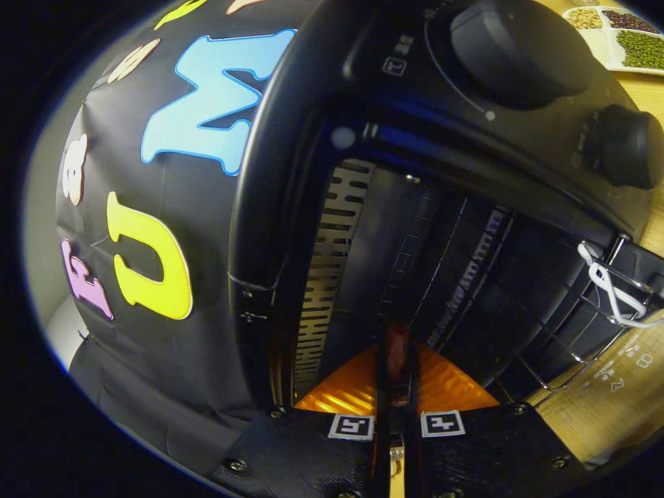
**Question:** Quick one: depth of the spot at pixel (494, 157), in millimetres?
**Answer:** 46 mm

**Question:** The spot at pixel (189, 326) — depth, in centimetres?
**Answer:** 53.4 cm

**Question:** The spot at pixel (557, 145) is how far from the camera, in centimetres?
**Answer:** 4.0 cm

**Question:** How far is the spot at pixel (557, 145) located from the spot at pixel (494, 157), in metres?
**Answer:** 0.023 m

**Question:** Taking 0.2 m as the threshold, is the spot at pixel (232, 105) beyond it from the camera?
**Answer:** yes

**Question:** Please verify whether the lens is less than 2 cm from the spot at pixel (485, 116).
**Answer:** no

